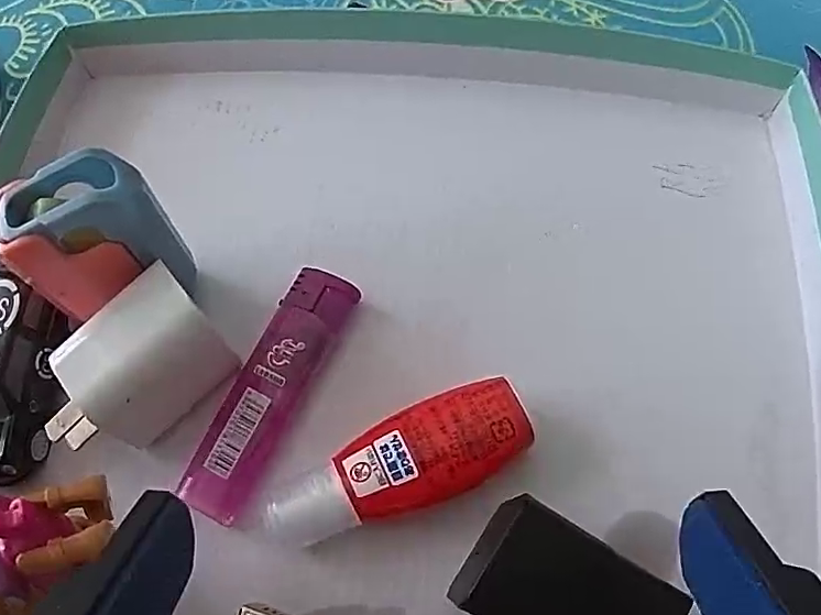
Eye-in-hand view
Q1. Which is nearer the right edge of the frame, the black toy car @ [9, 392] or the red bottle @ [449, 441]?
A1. the red bottle

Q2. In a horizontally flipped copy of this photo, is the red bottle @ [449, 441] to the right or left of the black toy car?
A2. left

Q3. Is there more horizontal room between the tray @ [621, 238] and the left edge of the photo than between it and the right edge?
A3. yes

